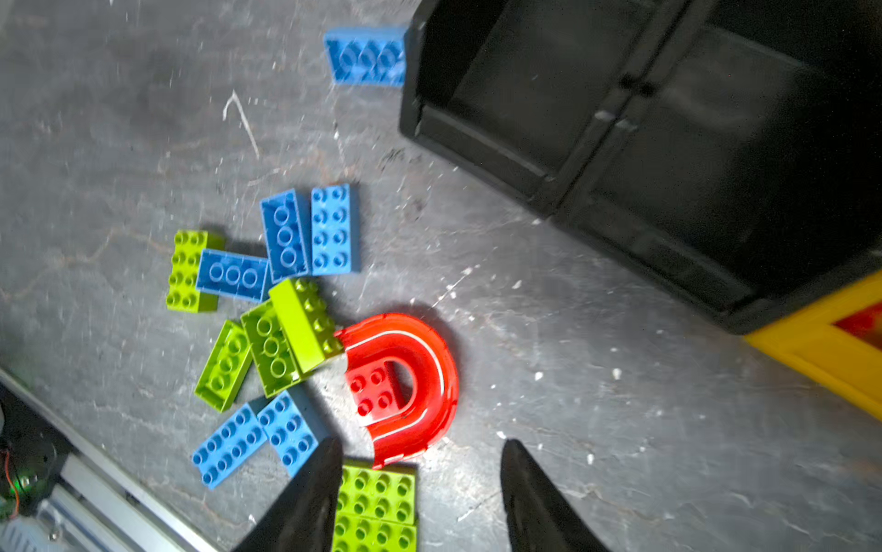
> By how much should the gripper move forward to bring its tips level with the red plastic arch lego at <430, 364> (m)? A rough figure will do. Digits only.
0.11
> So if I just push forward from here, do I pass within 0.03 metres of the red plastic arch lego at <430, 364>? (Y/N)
N
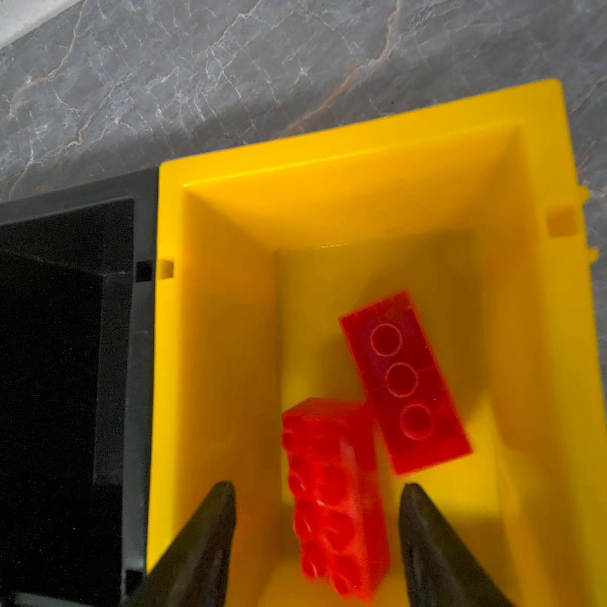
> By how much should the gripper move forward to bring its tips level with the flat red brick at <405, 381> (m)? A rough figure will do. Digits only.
0.05
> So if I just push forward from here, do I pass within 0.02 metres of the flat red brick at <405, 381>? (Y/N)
N
